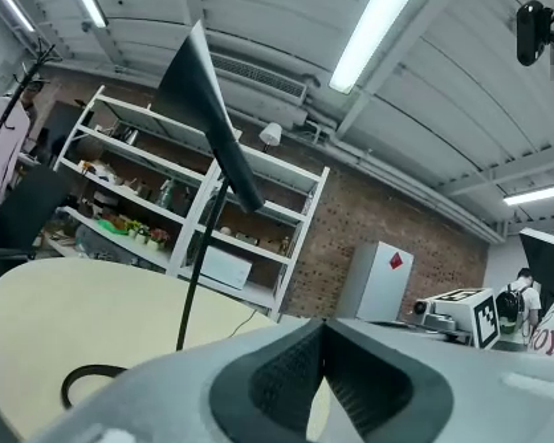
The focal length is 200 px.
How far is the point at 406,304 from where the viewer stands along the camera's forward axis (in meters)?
2.360

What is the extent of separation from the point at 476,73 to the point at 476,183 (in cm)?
150.0

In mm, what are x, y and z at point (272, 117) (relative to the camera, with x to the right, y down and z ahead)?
(-91, -1286, 2351)

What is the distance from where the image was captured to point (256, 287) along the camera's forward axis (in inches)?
83.06

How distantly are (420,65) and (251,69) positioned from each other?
5.297 feet

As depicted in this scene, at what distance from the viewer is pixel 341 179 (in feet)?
8.331

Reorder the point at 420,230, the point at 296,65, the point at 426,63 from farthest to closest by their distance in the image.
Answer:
1. the point at 420,230
2. the point at 296,65
3. the point at 426,63

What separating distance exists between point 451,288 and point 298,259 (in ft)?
8.547

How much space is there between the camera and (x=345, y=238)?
8.013ft

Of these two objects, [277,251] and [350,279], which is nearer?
[277,251]

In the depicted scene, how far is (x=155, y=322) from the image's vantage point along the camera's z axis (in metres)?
0.552

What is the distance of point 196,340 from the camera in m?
0.528

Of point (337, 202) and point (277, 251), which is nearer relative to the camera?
point (277, 251)

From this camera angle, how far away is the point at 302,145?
257.6 centimetres

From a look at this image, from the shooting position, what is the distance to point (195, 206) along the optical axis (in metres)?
1.735

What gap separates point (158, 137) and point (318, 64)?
2157 millimetres

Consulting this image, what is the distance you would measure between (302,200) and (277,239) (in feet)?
1.879

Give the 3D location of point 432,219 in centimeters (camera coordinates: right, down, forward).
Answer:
(239.1, -3.4, 252.2)

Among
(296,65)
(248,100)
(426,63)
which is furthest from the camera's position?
(248,100)

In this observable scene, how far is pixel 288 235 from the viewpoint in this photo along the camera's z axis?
7.760ft

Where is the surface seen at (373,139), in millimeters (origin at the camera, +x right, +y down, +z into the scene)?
(1223, -1089, 2316)

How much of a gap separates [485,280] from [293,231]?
3.748 meters

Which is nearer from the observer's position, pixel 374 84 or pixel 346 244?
pixel 374 84
